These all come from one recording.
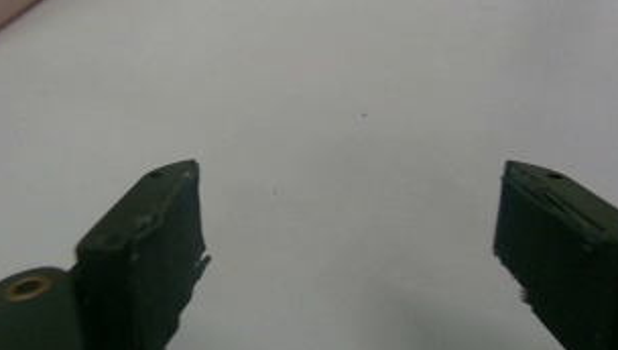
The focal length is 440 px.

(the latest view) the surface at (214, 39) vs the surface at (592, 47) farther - The surface at (214, 39)
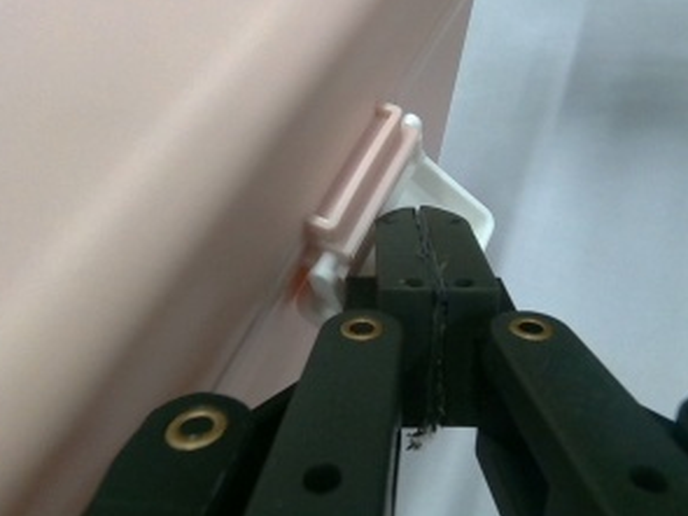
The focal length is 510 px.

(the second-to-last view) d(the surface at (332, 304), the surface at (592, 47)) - 16.3 cm
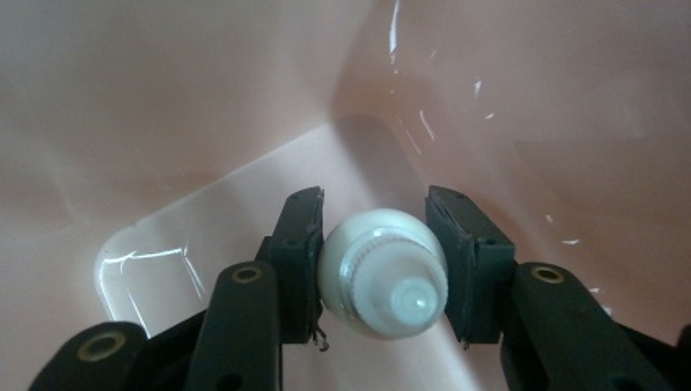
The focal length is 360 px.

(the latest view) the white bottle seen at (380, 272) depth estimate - 7.3 cm
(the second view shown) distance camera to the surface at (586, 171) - 24.9 cm
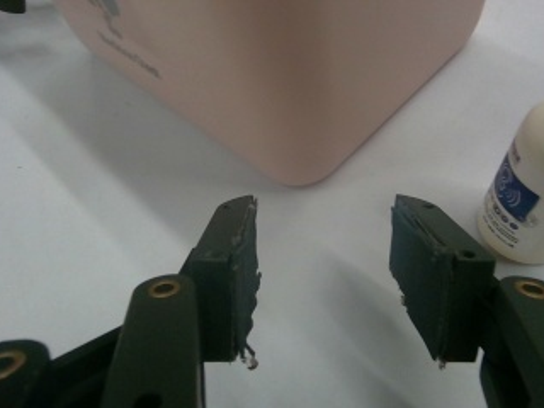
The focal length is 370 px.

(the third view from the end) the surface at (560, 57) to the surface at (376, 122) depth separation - 19.3 cm
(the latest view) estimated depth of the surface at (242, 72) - 11.2 cm
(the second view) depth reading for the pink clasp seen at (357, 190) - 9.0 cm
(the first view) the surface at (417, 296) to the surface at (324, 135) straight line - 7.4 cm
